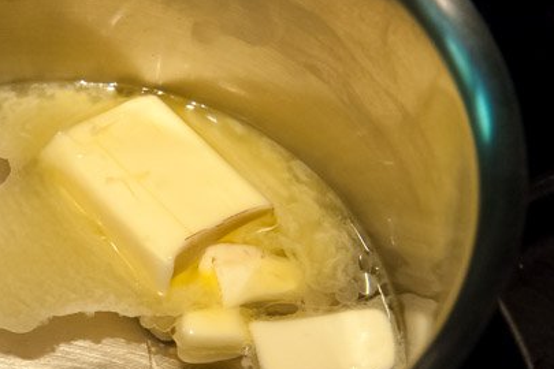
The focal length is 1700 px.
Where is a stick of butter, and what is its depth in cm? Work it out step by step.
Pixel: (151, 185)
Edges: (58, 133), (230, 228)
Size in the image = √((230 − 58)² + (228 − 133)²) = 196 px
Real size ≈ 4.6 cm
Distance = focal length × real size ÷ size in the image = 1700 × 4.6 ÷ 196 = 39.9 cm
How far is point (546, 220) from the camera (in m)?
0.370
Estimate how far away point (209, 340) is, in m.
0.383
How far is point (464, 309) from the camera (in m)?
0.303
